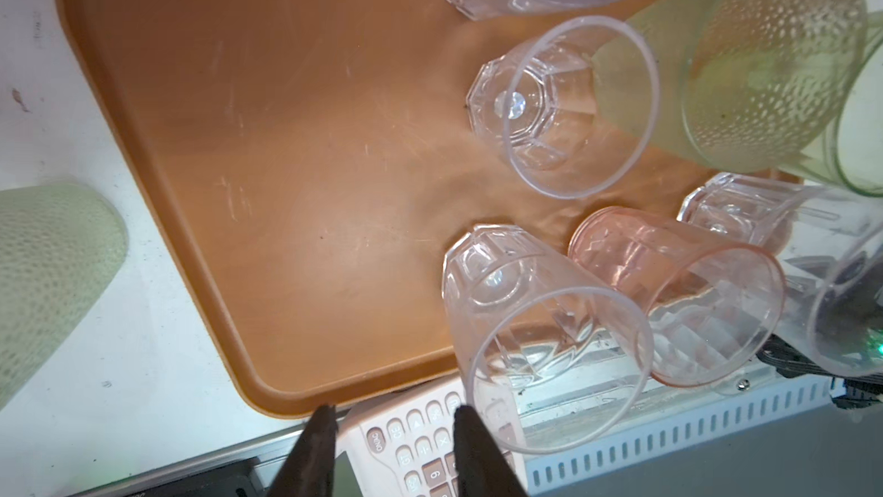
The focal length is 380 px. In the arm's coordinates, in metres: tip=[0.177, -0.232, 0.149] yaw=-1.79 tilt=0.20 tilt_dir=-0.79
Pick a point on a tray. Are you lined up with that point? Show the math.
Tray: at (202, 119)
Going straight down, the gripper lands at: (363, 235)
Offset right in the image ~ -0.084 m
Offset up in the image ~ 0.064 m
Image right, in the arm's axes = (cos(yaw), sin(yaw)) = (cos(-1.79), sin(-1.79)) = (-0.217, -0.976)
Image up, in the arm's axes = (-sin(yaw), cos(yaw)) = (0.976, -0.217)
Move = offset right * image right + offset up * image up = -0.084 * (-0.217, -0.976) + 0.064 * (0.976, -0.217) = (0.081, 0.068) m
Goal = tip + move = (0.177, -0.232) + (0.081, 0.068) = (0.258, -0.164) m
Distance to move = sqrt(0.081**2 + 0.068**2) = 0.106 m
Lined up (within 0.02 m)? 0.106 >= 0.02, so no
